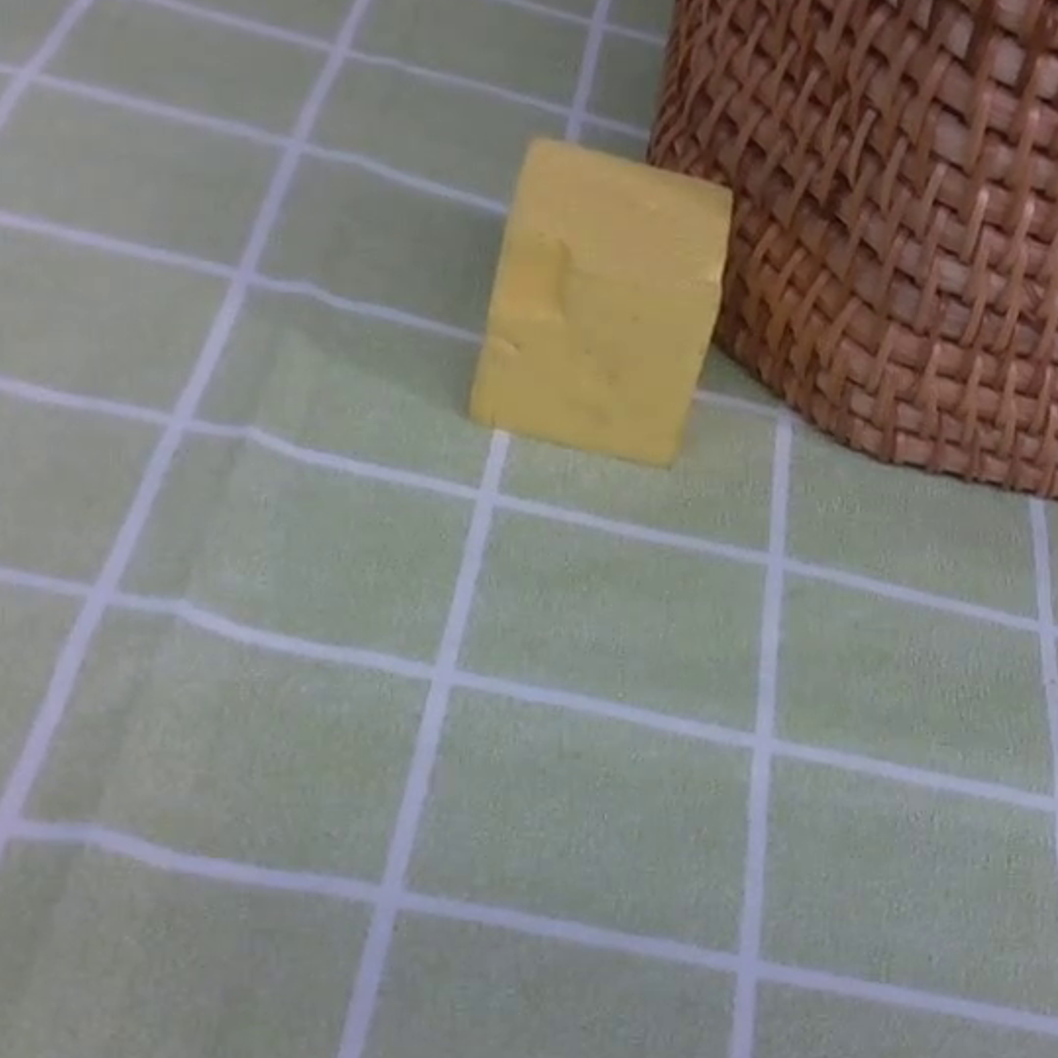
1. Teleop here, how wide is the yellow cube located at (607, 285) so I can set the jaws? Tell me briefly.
Just about 3.3 centimeters.
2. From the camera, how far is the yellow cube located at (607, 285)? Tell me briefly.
About 26.6 centimeters from the camera.
